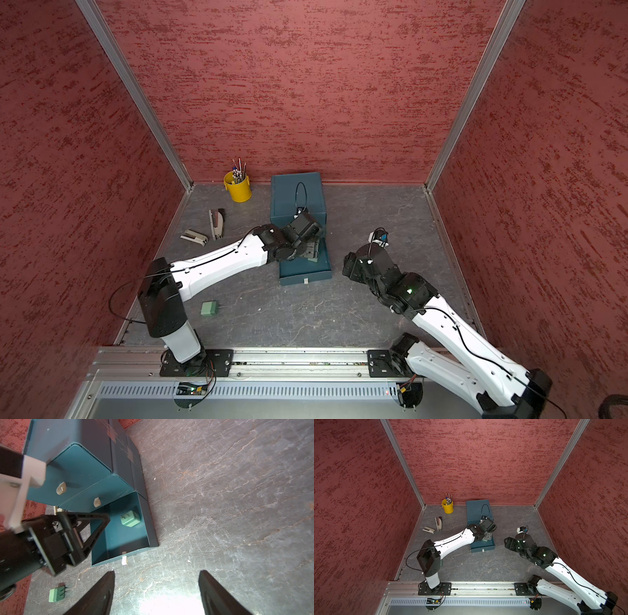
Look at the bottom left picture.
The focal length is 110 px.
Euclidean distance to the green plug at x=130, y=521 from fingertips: 22.1 centimetres
